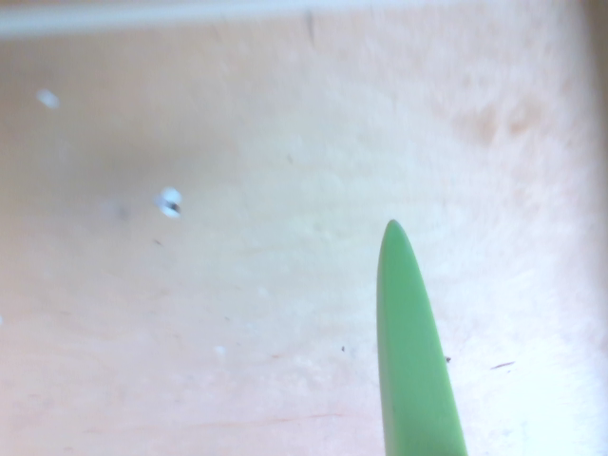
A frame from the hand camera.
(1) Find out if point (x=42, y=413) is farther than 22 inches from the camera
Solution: nope
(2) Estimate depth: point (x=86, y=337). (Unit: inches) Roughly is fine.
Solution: 13 inches
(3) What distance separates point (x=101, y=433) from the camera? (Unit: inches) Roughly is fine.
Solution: 13 inches
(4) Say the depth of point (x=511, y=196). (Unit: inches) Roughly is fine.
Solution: 14 inches
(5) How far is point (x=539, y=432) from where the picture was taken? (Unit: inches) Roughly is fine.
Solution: 14 inches
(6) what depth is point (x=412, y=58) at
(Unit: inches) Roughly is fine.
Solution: 14 inches
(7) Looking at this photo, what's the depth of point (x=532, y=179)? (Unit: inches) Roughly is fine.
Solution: 14 inches
